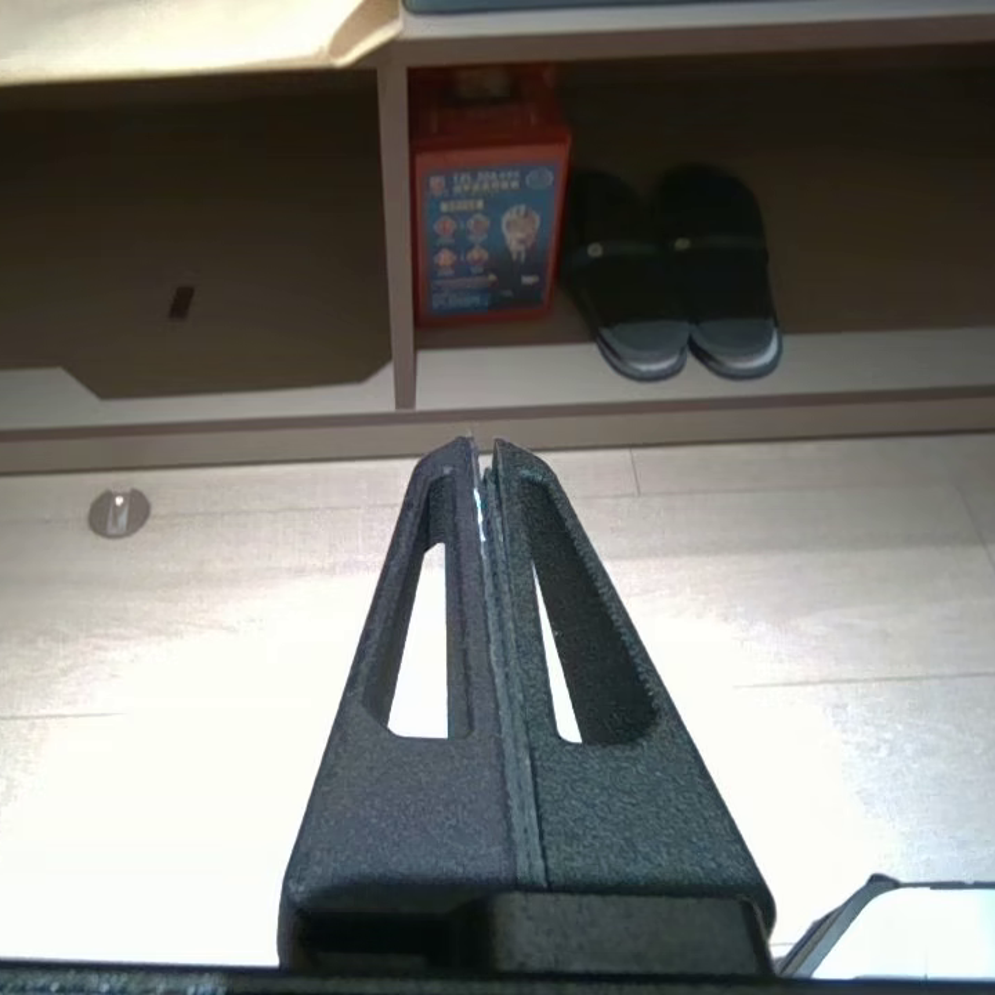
Input: The slipper at pixel (709, 216): how wide, in metres? Digits only.
Output: 0.097
Input: Which object has the greater depth, the red box or the vertical divider at pixel (390, 73)?
Output: red box
